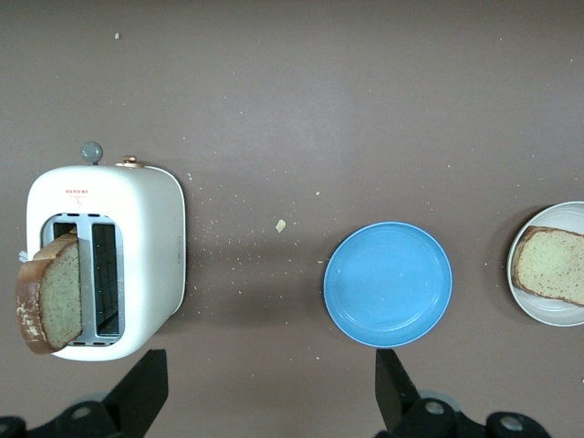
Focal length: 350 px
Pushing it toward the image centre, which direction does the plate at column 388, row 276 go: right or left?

left

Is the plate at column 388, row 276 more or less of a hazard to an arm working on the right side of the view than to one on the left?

more

